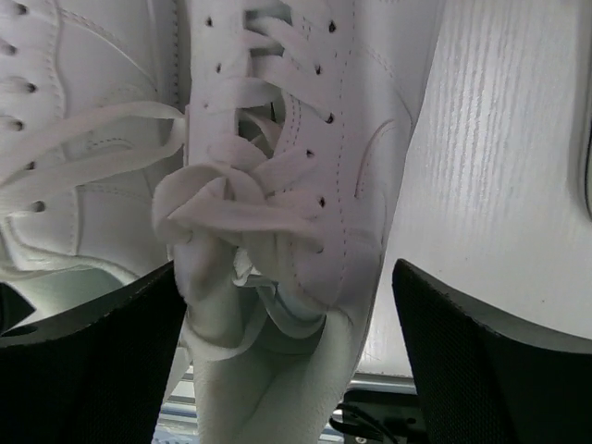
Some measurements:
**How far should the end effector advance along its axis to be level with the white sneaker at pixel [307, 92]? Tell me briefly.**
About 1.3 centimetres along the axis.

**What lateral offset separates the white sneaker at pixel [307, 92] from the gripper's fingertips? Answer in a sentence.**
My estimate is 0.6 centimetres to the right.

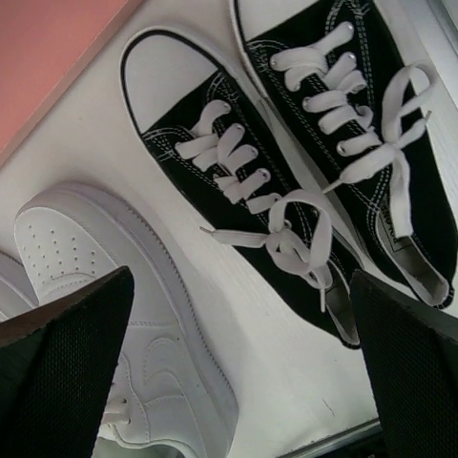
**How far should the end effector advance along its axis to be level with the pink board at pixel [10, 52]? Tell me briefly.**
About 17.7 centimetres along the axis.

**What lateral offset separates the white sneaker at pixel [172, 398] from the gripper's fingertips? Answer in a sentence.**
My estimate is 5.2 centimetres to the left.

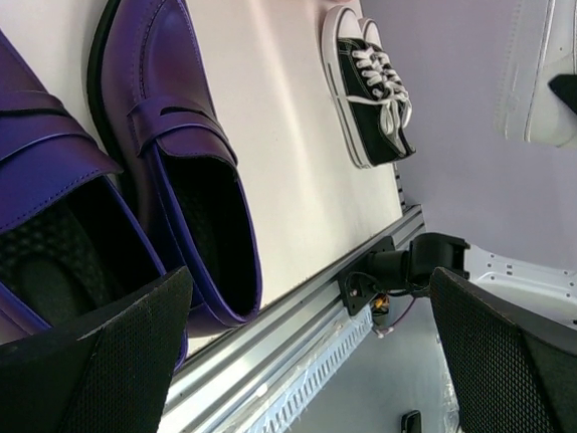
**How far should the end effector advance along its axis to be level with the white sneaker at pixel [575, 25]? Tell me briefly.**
About 25.4 centimetres along the axis.

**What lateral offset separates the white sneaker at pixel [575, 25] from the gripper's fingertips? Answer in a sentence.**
My estimate is 22.1 centimetres to the right.

